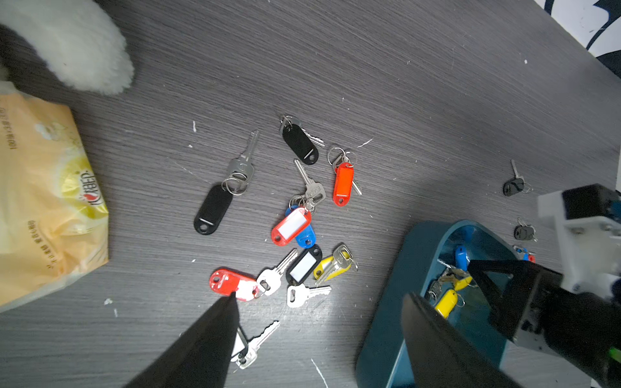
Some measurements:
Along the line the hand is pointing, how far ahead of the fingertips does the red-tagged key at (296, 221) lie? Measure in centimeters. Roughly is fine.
Approximately 13cm.
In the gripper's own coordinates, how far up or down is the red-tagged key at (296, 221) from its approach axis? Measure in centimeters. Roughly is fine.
You'd move 5cm down.
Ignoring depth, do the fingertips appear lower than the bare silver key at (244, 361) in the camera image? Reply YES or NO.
NO.
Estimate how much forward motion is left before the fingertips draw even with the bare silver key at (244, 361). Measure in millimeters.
62mm from the fingertips.
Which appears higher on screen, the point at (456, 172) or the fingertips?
In the photo, the point at (456, 172) appears higher than the fingertips.
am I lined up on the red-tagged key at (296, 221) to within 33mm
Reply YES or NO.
NO
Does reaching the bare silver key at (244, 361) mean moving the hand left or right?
Left.
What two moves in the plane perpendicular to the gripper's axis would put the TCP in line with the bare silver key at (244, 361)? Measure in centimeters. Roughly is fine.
Go 7cm to the left and 16cm down.
